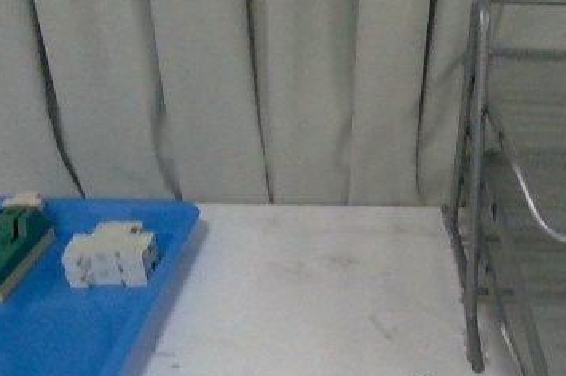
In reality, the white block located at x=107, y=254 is 9 cm wide.
